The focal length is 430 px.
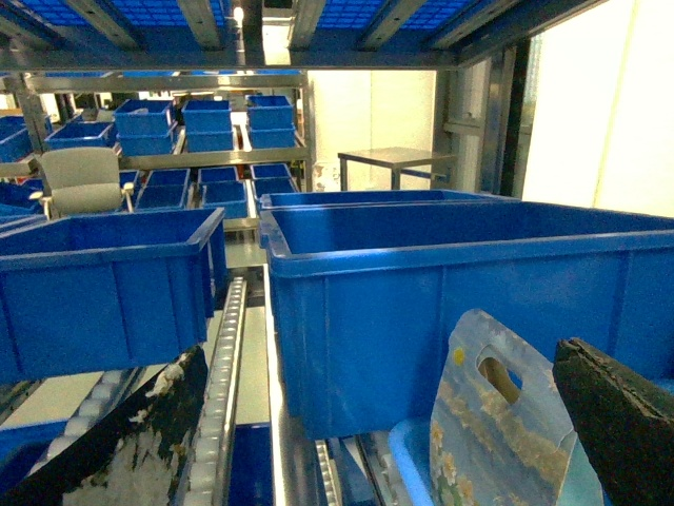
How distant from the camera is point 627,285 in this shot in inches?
15.90

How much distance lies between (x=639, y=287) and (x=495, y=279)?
16.5cm

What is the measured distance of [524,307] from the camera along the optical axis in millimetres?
385

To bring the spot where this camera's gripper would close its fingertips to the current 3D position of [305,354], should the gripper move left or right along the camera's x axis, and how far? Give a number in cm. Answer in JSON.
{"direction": "left", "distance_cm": 4.3}

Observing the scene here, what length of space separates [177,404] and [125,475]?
0.016m

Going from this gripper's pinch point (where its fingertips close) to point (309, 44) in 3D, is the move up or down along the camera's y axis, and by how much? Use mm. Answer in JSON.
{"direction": "up", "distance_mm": 440}

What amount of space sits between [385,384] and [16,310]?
47.5cm

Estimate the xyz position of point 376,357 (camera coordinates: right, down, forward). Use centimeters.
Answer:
(2.5, 8.4, 36.4)

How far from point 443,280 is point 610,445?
27.4 cm

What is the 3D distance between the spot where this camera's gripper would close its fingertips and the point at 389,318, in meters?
0.258

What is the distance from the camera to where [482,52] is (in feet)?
2.750

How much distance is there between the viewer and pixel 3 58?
2.437 ft

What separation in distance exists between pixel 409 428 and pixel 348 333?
0.344 feet

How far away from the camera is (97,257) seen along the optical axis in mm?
520

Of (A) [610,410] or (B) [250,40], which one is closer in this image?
(A) [610,410]

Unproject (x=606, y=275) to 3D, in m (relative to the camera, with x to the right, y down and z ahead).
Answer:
(0.245, 0.015, 0.399)

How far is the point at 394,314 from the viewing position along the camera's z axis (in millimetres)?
356

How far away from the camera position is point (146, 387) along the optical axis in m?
0.081

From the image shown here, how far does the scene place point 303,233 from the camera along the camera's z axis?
0.660 metres

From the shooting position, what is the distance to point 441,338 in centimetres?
37.0

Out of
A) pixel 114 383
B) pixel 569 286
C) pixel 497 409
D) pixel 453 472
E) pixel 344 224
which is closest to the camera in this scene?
pixel 497 409

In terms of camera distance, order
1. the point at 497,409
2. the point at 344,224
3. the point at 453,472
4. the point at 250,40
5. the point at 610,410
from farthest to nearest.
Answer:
the point at 250,40 > the point at 344,224 > the point at 453,472 > the point at 497,409 > the point at 610,410

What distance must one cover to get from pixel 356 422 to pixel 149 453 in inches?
12.78

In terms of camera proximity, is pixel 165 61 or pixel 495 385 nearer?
pixel 495 385

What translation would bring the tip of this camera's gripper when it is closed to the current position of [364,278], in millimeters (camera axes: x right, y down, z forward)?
(5, -8, 240)

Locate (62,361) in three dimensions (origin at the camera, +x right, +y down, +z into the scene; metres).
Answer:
(-0.375, 0.134, 0.554)

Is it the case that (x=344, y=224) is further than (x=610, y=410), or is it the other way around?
(x=344, y=224)
